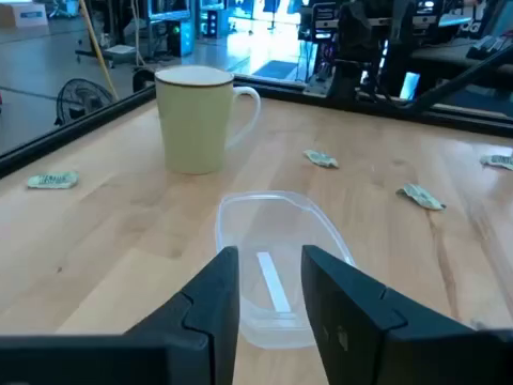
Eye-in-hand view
Q1. If you stood behind the lens, would the green-white packet at column 415, row 191 be on your right compared to the mug?
A: no
B: yes
A1. B

Q2. In this photo, which edge of the green-white packet at column 415, row 191 faces toward the mug: right or left?
A: right
B: left
A2. B

Q3. Suppose you tipped the photo onto its side so its top edge faced right. Which of the green-white packet at column 415, row 191 or the mug would sit nearer the right edge?
A: the green-white packet
B: the mug
A3. B

